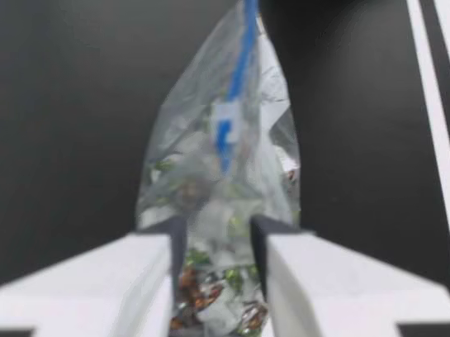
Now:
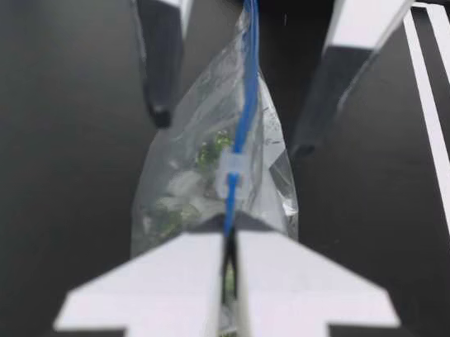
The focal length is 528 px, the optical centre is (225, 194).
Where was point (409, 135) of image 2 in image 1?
[408, 101]
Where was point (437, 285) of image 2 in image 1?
[428, 238]
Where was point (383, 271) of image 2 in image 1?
[378, 224]
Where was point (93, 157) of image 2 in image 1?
[106, 113]
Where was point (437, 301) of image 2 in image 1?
[427, 252]
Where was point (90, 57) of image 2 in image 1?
[102, 20]
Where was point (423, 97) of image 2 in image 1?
[423, 66]
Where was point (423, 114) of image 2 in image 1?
[422, 82]
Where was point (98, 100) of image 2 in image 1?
[110, 60]
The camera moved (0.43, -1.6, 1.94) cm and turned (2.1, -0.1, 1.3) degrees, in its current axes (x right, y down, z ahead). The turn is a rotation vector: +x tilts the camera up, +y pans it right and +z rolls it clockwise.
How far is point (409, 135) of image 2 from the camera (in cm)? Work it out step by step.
In image 1: (408, 101)
Lens distortion: small
Without the rotation = (408, 101) rotated by (-2.1, 0.1, -1.3) degrees = (406, 117)
Shift in y = 117 - 135 = -18 px
Pixels from centre = 117 - 194 = -77 px
Depth = (focal length * move down - pixels from centre * move ahead) / shift = (528 * (-1.6) - (-77) * 1.94) / (-18) = (-844.8 - (-149.38)) / (-18) = -695.42 / (-18) = 38.6 cm
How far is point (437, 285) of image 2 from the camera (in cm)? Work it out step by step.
In image 1: (428, 238)
Lens distortion: small
Without the rotation = (428, 238) rotated by (-2.1, 0.1, -1.3) degrees = (431, 253)
Shift in y = 253 - 285 = -32 px
Pixels from centre = 253 - 194 = 59 px
Depth = (focal length * move down - pixels from centre * move ahead) / shift = (528 * (-1.6) - 59 * 1.94) / (-32) = (-844.8 - 114.46) / (-32) = -959.26 / (-32) = 30.0 cm
